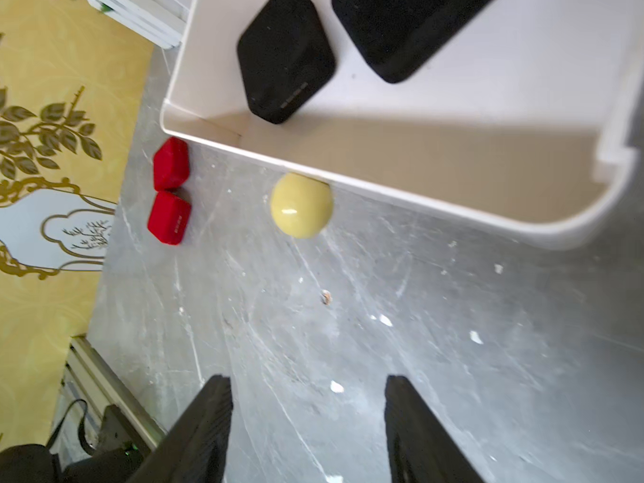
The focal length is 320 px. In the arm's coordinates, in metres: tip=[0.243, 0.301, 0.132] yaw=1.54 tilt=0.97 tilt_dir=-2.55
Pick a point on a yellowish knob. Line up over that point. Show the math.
Yellowish knob: pixel (300, 205)
Spot straight below the gripper: (441, 352)
Error right in the picture ≈ -0.015 m
Error up in the picture ≈ 0.061 m
Picture right, in the arm's axes = (cos(yaw), sin(yaw)) = (cos(1.54), sin(1.54)) = (0.031, 1.000)
Picture up, in the arm's axes = (-sin(yaw), cos(yaw)) = (-1.000, 0.031)
Move = error right · picture right + error up · picture up = -0.015 · (0.031, 1.000) + 0.061 · (-1.000, 0.031) = (-0.061, -0.013) m
Goal = tip + move = (0.243, 0.301) + (-0.061, -0.013) = (0.182, 0.288) m
Length of the move = √((-0.061)² + (-0.013)²) = 0.062 m
Lined up before the move (within 0.02 m)? 0.062 ≥ 0.02, so no
